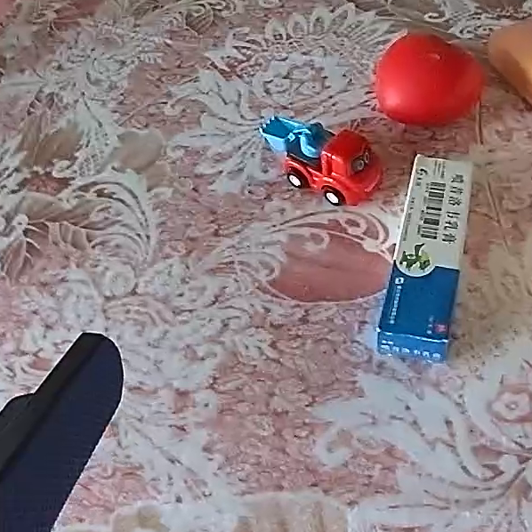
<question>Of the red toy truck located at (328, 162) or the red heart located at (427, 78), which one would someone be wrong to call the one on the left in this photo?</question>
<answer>the red heart</answer>
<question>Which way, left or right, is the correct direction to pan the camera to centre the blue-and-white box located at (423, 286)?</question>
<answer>right</answer>
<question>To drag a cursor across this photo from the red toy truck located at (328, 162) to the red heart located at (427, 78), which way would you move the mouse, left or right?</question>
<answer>right</answer>
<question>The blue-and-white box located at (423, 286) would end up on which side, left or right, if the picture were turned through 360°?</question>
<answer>right</answer>
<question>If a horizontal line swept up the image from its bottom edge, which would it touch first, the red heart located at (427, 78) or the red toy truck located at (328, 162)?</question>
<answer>the red toy truck</answer>
